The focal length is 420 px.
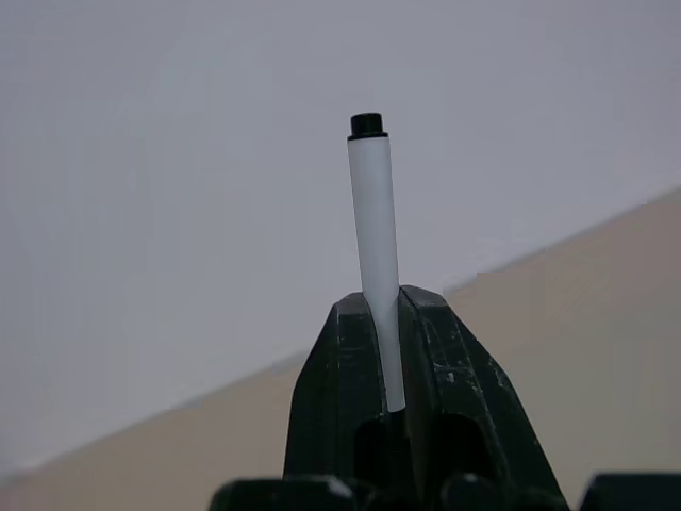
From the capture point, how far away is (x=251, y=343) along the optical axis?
57.6 cm

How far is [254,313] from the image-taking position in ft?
1.863

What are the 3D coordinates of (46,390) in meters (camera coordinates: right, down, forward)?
(-0.370, 0.167, 0.519)

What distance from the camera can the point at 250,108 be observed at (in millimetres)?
512

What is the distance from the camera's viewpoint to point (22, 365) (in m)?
0.505

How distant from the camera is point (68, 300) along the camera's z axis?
503mm

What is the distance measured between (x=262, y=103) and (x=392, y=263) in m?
0.474

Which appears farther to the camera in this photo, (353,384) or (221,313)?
(221,313)

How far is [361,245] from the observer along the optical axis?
3.73 inches

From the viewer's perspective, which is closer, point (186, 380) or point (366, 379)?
point (366, 379)

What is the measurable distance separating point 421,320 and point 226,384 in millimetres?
516

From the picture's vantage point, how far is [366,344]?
0.235 feet

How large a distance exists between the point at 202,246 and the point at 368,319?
1.598 ft

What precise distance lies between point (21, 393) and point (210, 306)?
0.250 m

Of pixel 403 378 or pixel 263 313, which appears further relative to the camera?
pixel 263 313

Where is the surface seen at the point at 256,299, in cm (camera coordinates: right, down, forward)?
(-11.3, 5.7, 56.4)

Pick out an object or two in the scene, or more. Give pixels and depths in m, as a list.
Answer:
- white marker [374,244]: 0.092 m

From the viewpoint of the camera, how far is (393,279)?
94 mm
